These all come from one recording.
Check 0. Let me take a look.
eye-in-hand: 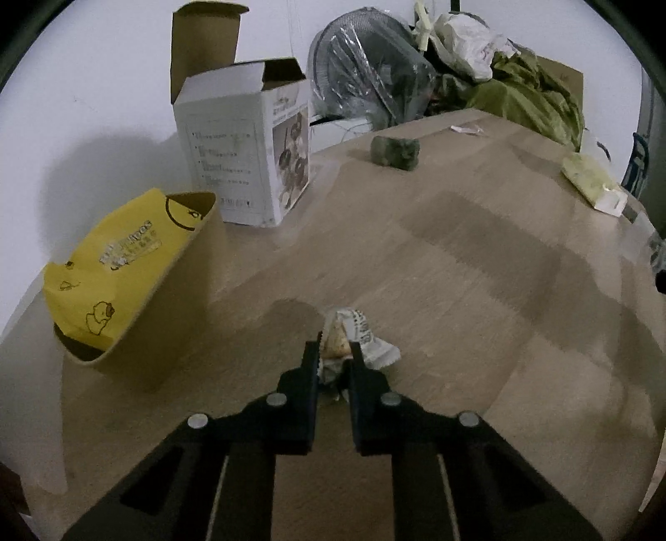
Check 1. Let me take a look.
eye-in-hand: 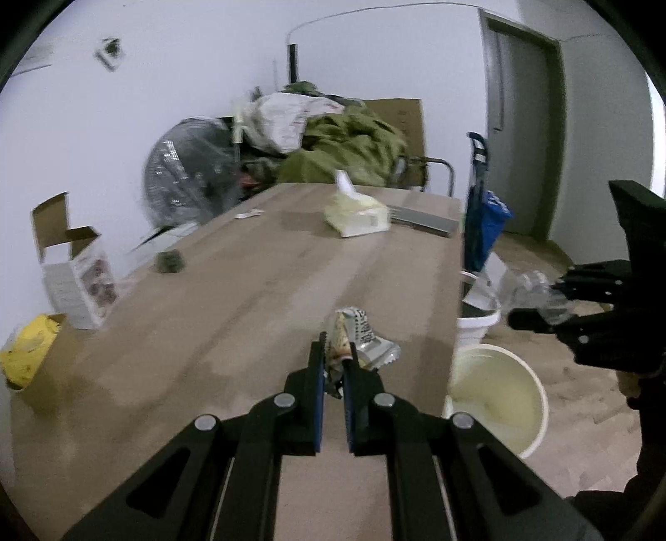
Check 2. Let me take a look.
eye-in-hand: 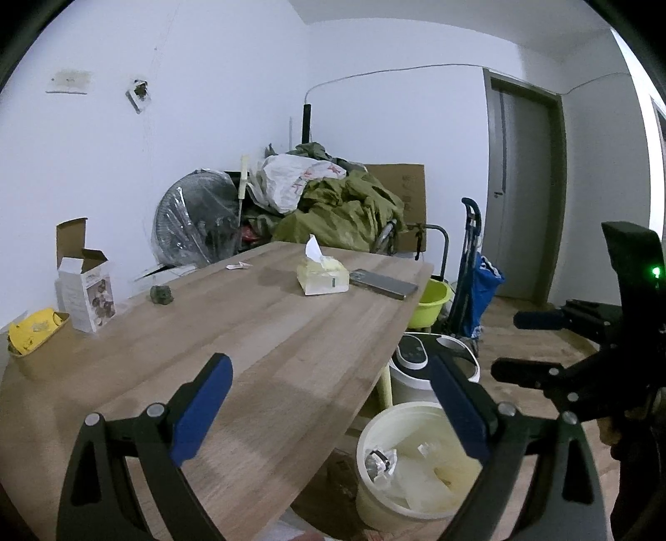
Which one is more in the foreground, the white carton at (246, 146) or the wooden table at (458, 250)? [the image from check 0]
The white carton.
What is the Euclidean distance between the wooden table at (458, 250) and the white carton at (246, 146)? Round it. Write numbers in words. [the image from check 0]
Nineteen centimetres.
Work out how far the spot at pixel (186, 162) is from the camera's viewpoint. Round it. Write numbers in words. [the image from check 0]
Nineteen centimetres.
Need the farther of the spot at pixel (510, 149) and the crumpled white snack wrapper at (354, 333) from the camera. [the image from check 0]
The spot at pixel (510, 149).
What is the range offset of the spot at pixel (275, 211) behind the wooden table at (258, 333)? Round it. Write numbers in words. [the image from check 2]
Sixty-four centimetres.
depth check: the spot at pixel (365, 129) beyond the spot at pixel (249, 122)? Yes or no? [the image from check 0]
Yes.
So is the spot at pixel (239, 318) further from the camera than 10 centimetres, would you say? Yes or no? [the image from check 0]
Yes.
